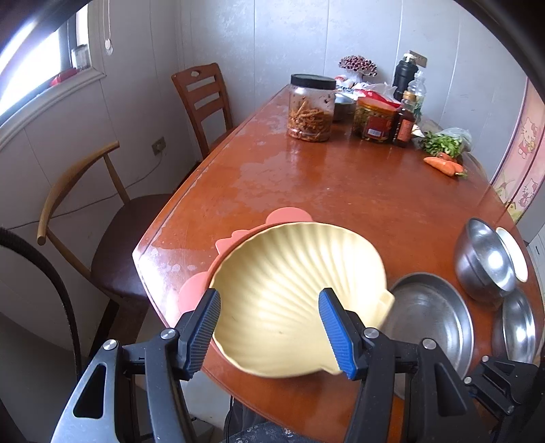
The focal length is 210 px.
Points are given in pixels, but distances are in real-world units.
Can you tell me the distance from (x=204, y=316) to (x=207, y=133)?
147.1 centimetres

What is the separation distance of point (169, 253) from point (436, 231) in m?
0.374

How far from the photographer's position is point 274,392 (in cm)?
13.6

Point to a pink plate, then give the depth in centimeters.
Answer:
(238, 239), 19.9 centimeters

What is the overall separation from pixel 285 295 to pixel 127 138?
41.45 inches

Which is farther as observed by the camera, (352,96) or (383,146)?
(352,96)

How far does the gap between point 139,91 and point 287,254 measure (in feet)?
3.662

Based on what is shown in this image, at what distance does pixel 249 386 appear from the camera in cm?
13.9

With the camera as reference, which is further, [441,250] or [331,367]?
[441,250]

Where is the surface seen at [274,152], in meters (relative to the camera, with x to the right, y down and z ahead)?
(0.007, -0.159, 0.364)

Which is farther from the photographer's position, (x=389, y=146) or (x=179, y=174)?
(x=179, y=174)

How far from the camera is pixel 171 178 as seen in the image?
1.211 meters

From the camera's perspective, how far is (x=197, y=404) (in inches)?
24.82

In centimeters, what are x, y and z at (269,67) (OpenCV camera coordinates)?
(-0.7, -96.8, 89.9)

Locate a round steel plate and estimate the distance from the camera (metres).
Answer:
(433, 317), 0.163 metres

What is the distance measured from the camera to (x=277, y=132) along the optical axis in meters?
0.426

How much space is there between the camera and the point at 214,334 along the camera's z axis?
5.44 inches

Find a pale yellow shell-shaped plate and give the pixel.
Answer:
(293, 290)

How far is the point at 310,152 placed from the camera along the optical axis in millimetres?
369

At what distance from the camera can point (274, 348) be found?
0.467ft
